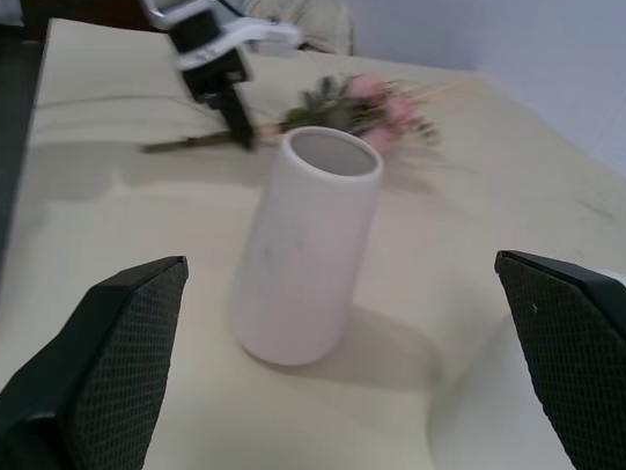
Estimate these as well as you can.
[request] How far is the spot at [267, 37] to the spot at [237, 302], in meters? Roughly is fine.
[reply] 0.24
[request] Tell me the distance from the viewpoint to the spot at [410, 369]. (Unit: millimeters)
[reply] 313
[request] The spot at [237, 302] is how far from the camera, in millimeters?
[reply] 284
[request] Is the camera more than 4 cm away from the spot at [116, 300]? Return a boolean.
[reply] true
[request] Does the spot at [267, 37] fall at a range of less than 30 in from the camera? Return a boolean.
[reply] true
